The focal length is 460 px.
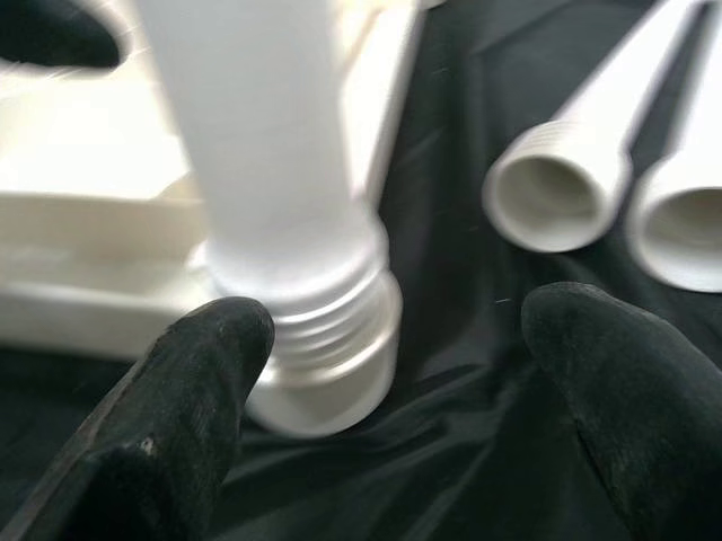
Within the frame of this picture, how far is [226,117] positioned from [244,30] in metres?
0.015

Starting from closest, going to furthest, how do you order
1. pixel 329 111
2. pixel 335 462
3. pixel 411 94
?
1. pixel 329 111
2. pixel 335 462
3. pixel 411 94

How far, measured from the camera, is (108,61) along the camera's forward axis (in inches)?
5.48

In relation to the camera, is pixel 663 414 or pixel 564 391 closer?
pixel 663 414

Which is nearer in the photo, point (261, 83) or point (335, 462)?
point (261, 83)

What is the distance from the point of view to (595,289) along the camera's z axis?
8.9 cm

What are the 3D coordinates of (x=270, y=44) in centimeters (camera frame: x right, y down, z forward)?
(-1.5, -3.6, 7.6)

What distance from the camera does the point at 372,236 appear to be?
12.0 centimetres

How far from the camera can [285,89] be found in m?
0.080

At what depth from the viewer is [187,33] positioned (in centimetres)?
7.4

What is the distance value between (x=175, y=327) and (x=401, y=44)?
253 mm

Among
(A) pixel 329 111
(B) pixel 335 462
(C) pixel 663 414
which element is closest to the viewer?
(C) pixel 663 414

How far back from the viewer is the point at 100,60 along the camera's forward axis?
13.9 centimetres

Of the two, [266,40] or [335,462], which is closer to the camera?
[266,40]

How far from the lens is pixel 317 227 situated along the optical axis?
104mm

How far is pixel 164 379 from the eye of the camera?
2.50 inches

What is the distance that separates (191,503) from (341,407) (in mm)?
76

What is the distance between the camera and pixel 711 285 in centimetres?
16.1

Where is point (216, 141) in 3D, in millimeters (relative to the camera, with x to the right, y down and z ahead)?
(-27, -23, 85)

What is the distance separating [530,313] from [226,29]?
81 mm

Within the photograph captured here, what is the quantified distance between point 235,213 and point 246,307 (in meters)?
0.021

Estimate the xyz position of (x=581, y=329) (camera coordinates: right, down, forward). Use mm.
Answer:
(40, 12, 81)

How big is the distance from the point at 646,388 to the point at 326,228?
0.069 m
